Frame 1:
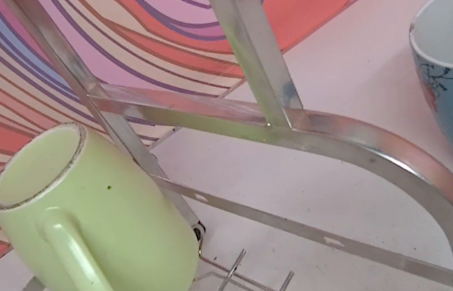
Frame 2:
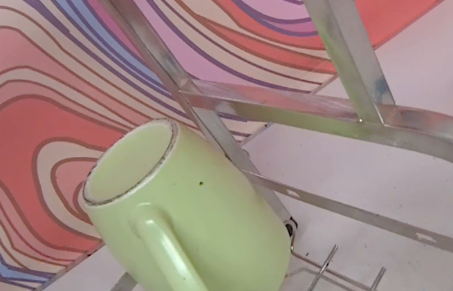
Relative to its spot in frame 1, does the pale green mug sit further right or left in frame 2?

right

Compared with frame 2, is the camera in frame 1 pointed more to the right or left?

right

